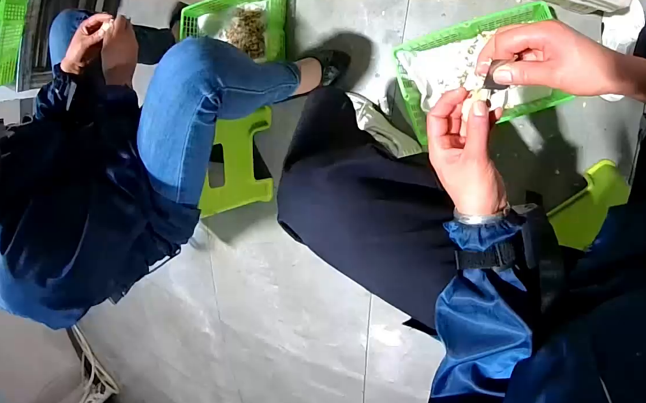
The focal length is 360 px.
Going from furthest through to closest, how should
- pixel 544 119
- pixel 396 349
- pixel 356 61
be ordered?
pixel 396 349
pixel 356 61
pixel 544 119

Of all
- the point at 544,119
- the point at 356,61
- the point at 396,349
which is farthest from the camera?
the point at 396,349

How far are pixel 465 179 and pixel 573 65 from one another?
146mm

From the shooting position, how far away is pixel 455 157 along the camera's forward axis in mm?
319

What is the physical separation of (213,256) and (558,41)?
1160 mm

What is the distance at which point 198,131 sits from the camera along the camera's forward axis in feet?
1.661

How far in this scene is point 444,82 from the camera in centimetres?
73.0

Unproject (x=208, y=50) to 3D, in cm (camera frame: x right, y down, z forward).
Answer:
(-16.6, -19.2, 43.4)

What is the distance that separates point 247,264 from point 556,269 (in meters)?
0.941

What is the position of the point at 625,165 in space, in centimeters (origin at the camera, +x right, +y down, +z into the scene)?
(66.1, -6.5, 57.5)

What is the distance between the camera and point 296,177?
37.2 centimetres

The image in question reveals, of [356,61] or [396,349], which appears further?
[396,349]

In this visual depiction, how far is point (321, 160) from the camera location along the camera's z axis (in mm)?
369

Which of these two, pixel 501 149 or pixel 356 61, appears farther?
pixel 356 61

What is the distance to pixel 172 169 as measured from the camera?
0.539 m

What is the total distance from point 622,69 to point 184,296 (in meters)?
1.448

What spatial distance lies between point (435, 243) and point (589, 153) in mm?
553

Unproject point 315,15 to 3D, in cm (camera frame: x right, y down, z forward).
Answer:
(-4.3, -47.0, 82.8)

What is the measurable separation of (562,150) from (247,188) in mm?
774

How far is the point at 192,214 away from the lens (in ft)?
2.273

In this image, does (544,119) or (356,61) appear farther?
(356,61)

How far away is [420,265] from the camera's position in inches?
14.17

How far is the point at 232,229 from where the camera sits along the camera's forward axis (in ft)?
3.659
